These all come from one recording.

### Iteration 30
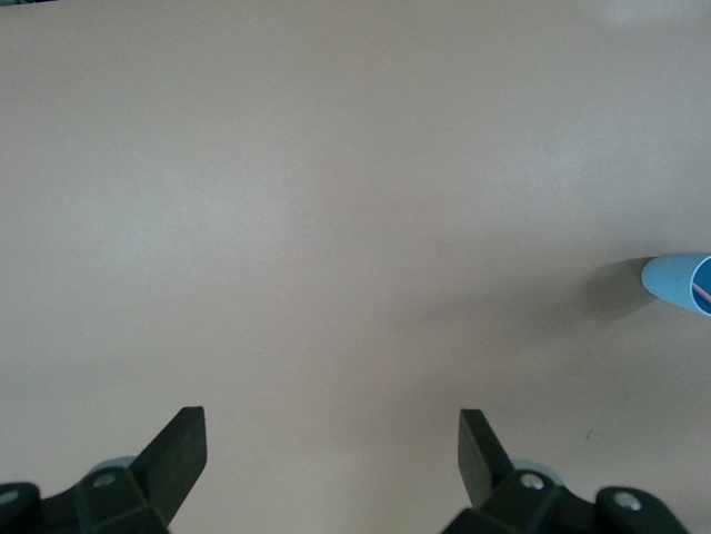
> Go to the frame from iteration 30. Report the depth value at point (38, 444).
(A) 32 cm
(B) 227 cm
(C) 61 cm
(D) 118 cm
C

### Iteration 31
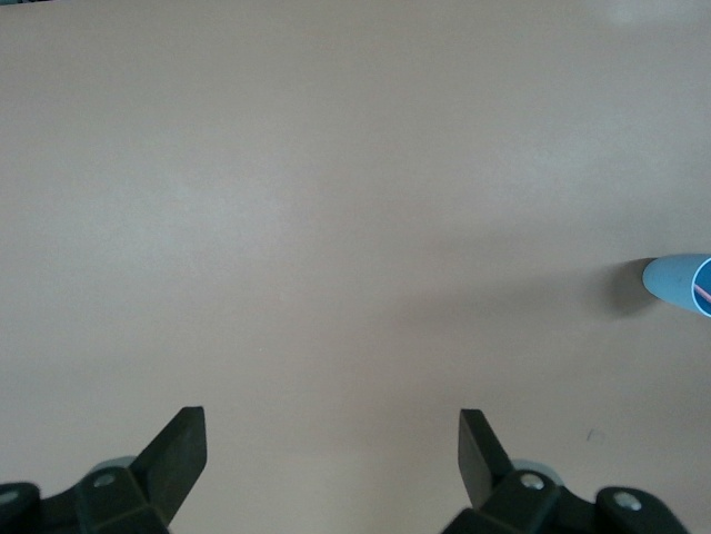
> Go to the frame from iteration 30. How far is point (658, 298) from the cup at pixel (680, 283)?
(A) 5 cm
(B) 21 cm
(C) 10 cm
C
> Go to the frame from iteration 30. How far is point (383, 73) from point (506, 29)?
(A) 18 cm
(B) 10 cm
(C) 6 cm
A
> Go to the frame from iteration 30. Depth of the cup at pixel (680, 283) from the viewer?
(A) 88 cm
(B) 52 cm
B
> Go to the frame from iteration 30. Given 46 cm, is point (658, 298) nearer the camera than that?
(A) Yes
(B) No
B
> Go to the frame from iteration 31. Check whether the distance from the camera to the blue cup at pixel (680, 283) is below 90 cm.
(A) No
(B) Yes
B
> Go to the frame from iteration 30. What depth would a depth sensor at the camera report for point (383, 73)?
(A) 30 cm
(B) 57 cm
B
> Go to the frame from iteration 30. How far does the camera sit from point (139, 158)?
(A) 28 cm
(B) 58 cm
B
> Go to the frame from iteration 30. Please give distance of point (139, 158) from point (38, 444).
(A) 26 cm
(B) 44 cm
B
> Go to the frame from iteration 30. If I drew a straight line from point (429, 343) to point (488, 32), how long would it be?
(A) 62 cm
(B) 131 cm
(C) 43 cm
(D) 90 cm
C
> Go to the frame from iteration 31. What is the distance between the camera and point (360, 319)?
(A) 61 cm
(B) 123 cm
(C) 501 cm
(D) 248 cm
A
